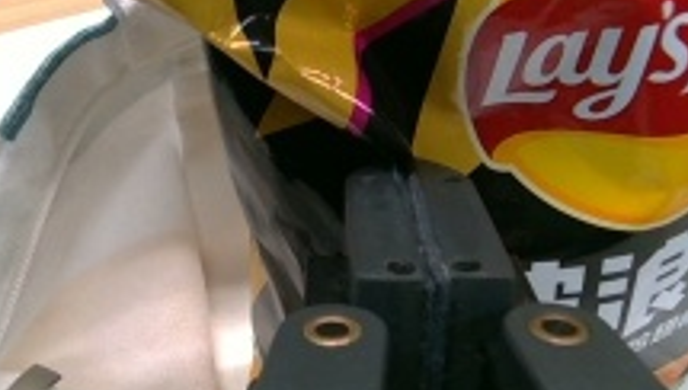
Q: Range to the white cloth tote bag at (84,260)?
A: 219 mm.
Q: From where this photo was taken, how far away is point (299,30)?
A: 113 mm.
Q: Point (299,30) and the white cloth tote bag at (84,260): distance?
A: 138 mm.
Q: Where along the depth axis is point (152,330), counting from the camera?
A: 220 mm.
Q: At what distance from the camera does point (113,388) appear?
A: 201 mm.
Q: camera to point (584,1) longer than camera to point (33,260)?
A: No.
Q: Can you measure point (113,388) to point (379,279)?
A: 149 mm.
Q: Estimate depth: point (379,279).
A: 78 mm.
